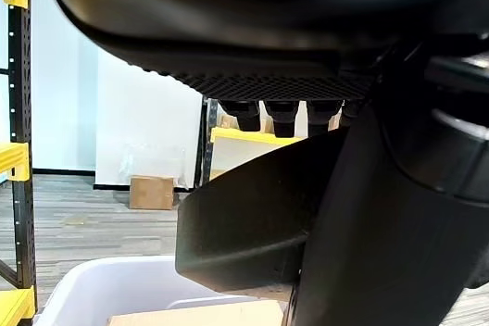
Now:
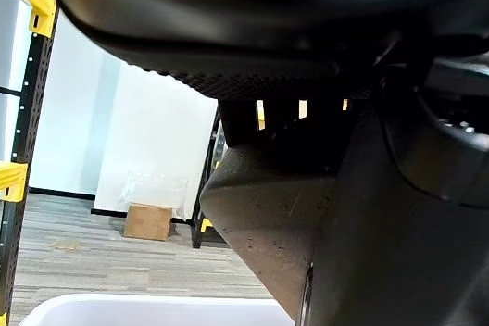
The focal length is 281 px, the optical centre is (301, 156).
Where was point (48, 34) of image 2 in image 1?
[25, 5]
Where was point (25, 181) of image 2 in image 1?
[28, 160]
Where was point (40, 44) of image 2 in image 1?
[18, 17]
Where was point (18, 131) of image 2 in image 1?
[12, 110]
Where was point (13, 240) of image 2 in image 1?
[27, 217]
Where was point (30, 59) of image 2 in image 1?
[11, 34]
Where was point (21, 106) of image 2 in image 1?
[11, 85]
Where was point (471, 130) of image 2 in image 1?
moved
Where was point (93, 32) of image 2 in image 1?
on the gripper
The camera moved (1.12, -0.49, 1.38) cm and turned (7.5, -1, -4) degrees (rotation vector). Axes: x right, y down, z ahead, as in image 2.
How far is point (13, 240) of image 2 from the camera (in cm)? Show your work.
Match in image 1: (27, 217)
Lens distortion: small
Without the rotation = (27, 217) rotated by (-7.5, 1, 4) degrees = (23, 236)
Parallax in x = 23 − 13 = 10 px
Pixels from centre = 23 − 301 = -278 px
Depth = (focal length × move right − pixels from centre × move ahead) / parallax = (281 × 1.12 − (-278) × 1.38) / 10 = (314.72 − (-383.64)) / 10 = 698.36 / 10 = 69.8 cm
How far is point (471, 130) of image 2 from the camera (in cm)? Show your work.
Match in image 1: it moved, so can't triangulate
Estimated depth ≈ 5.3 cm
